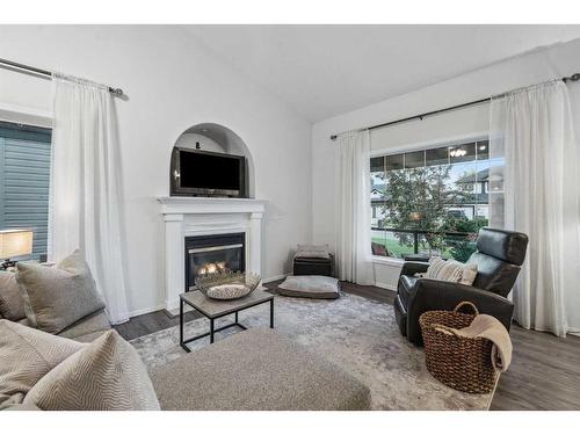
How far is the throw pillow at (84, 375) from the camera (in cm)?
61.5
